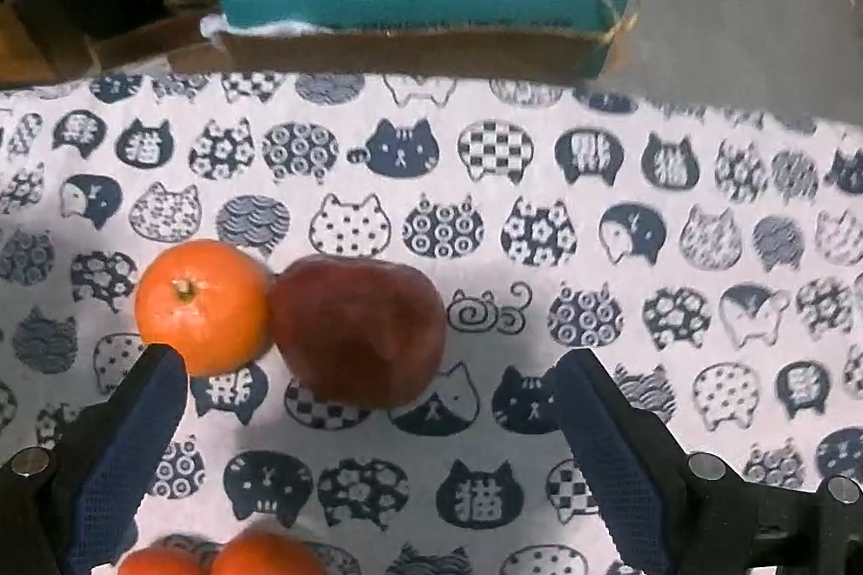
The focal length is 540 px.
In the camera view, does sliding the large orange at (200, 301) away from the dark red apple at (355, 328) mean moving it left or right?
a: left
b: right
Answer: a
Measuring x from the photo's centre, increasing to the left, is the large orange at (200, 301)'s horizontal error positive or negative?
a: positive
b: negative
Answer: a
